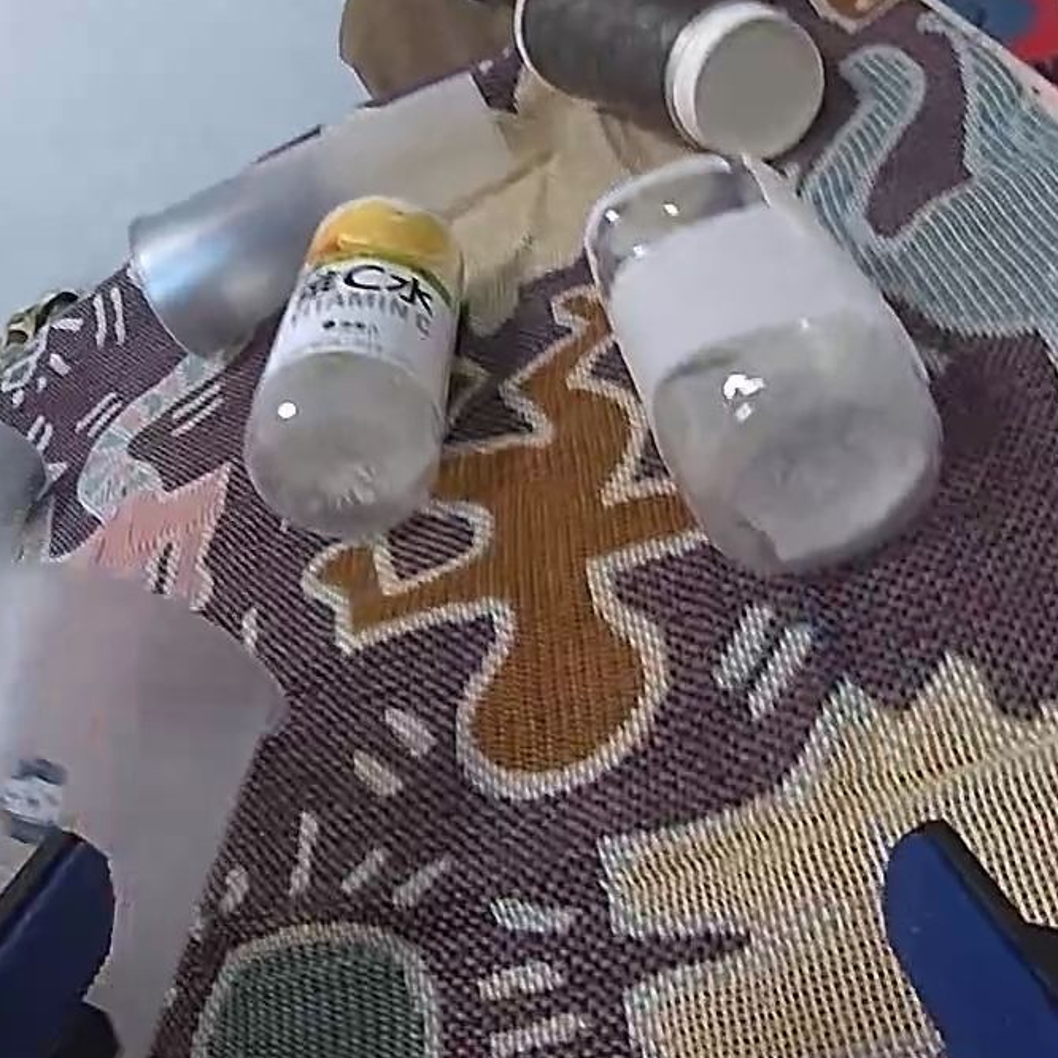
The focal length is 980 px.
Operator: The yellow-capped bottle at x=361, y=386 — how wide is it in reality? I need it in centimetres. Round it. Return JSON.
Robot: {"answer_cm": 6}
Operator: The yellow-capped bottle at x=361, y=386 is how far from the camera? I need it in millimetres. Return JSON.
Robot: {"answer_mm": 296}
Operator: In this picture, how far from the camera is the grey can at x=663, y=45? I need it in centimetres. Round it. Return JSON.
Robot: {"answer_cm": 33}
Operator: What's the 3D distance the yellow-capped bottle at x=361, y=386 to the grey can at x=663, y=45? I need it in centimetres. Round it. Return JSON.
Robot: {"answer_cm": 18}
